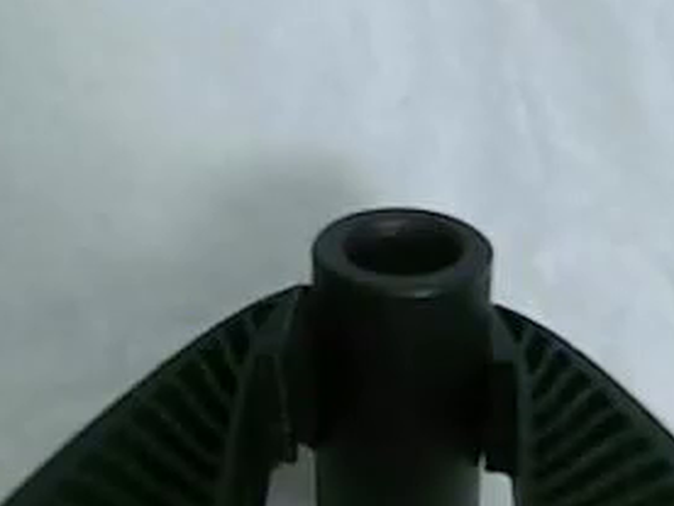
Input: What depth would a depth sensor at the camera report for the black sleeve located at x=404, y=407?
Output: approximately 12.4 cm
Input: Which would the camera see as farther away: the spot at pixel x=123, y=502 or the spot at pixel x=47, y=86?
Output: the spot at pixel x=47, y=86
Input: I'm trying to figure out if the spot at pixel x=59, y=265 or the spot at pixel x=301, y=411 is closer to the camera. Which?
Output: the spot at pixel x=301, y=411
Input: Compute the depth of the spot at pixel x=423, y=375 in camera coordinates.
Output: approximately 12.2 cm
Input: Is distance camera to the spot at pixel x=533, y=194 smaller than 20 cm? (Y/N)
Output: Y
